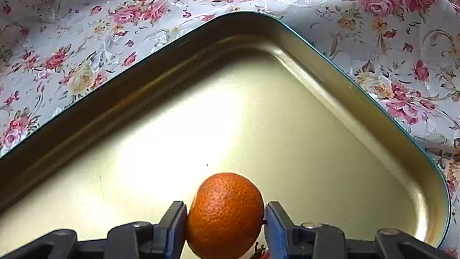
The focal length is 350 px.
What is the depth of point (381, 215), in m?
0.19
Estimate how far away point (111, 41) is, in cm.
29.8
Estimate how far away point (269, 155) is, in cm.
22.0
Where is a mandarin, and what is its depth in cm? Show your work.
Position in the image: (224, 219)
Endpoints: (191, 205), (259, 232)
Size in the image = √((259 - 191)² + (232 - 205)²) = 73 px
True size ≈ 2.6 cm
Depth = focal length · true size / size in the image = 350 · 2.6 / 73 = 12.5 cm
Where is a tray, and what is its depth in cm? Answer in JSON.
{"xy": [240, 96], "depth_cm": 24.3}
